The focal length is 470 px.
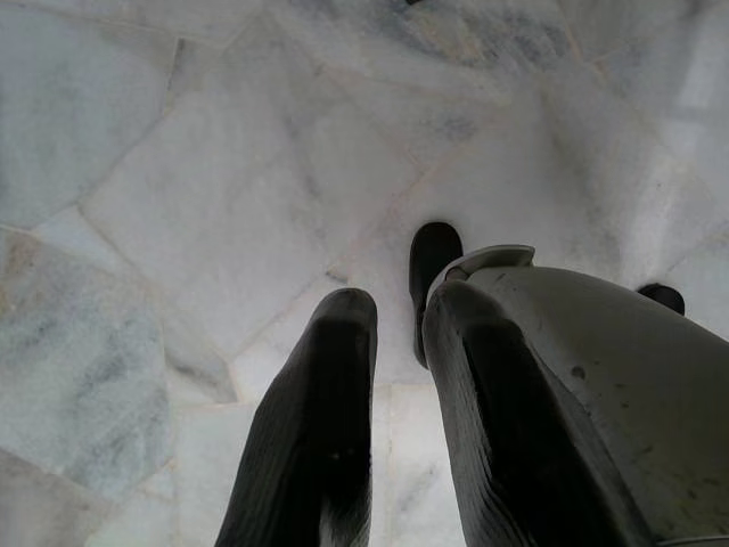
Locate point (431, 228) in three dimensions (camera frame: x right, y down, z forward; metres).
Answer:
(0.085, -0.059, 0.631)

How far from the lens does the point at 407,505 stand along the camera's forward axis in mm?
671

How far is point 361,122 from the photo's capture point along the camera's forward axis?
63.2 cm

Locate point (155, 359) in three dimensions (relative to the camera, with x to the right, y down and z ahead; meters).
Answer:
(-0.317, 0.130, 0.684)

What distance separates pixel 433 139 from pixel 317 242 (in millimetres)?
212

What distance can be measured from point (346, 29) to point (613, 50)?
0.355 metres

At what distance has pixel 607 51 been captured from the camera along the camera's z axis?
608mm

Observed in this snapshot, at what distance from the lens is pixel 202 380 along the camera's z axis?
2.234 feet

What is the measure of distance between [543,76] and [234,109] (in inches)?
16.67

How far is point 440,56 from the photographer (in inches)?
24.39

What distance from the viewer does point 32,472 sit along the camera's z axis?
71.8 cm

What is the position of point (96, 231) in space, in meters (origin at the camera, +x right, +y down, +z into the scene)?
(-0.399, -0.059, 0.673)

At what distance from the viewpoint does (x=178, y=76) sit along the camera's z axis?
0.643 m

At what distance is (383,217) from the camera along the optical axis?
641 mm

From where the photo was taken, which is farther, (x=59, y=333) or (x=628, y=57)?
(x=59, y=333)

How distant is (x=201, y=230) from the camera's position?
661 mm

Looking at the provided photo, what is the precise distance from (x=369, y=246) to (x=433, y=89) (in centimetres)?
22.9

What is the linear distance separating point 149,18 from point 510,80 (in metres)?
0.505

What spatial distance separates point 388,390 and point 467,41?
490 millimetres

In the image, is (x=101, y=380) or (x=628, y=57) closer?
(x=628, y=57)
